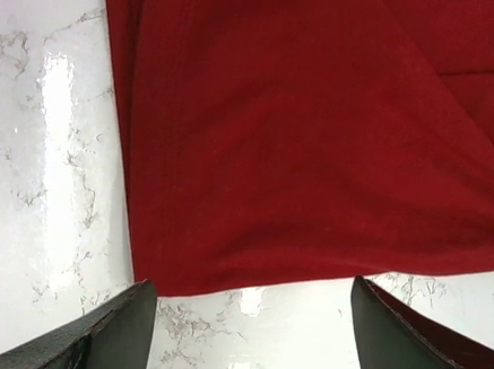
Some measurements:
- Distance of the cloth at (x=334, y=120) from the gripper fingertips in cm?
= 14.1
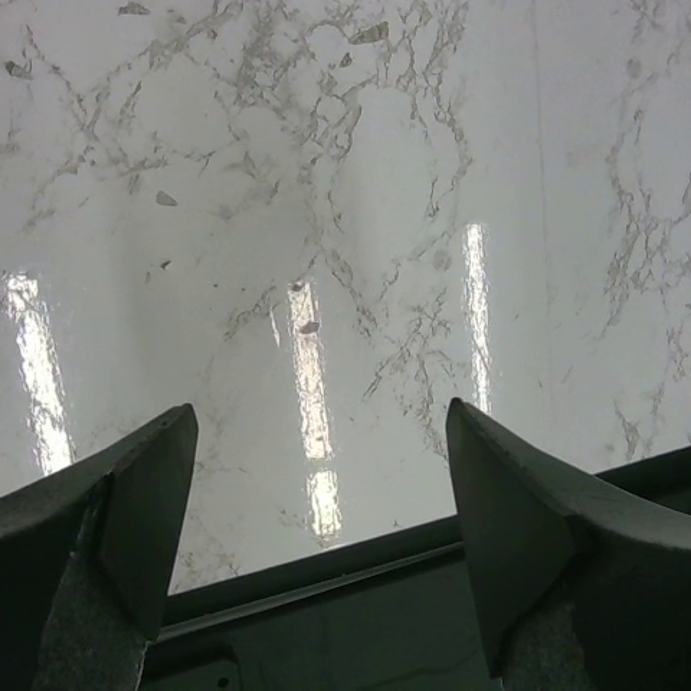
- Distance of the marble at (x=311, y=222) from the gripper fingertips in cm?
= 19.0
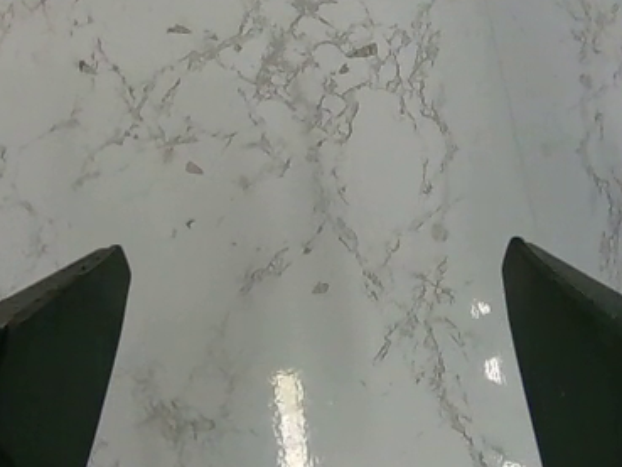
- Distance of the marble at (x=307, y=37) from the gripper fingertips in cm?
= 31.9
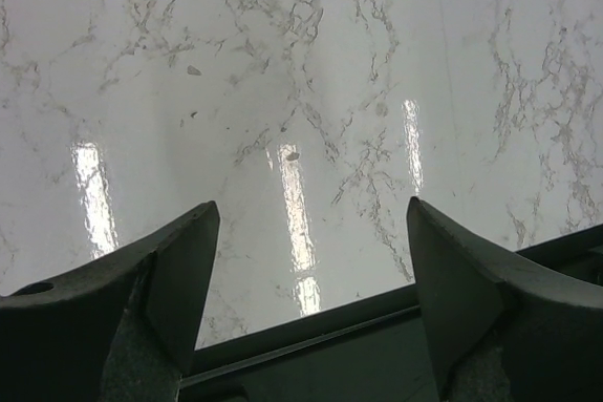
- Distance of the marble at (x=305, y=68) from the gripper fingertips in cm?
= 21.9
